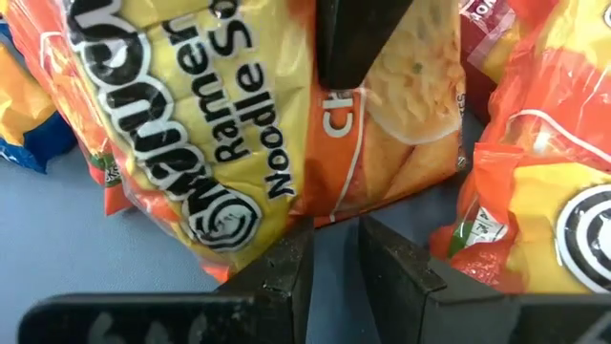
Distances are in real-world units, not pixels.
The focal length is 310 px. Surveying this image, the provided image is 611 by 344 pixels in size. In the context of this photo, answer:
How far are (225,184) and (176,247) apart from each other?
0.046m

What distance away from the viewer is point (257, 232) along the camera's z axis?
9.0 centimetres

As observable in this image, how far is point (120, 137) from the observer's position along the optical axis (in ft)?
0.217

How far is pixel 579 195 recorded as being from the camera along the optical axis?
0.070 m

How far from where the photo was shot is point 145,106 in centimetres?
6.5

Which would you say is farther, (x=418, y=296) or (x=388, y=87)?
(x=388, y=87)

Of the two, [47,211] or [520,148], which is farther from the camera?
[47,211]

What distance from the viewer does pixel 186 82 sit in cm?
6.6

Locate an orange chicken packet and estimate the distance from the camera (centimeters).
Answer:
(285, 114), 7.8 centimeters

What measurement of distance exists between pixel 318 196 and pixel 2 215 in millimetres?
121

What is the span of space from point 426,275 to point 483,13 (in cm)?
12.8

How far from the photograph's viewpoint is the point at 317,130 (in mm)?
85

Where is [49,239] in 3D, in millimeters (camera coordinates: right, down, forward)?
(-95, 23, 112)

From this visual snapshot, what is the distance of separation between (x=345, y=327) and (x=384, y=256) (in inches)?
1.36

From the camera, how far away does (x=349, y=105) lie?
0.085 metres

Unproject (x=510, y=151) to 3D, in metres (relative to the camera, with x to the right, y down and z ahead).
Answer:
(0.057, -0.007, 0.087)

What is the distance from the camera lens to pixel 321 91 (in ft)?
0.264

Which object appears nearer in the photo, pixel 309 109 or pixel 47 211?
pixel 309 109
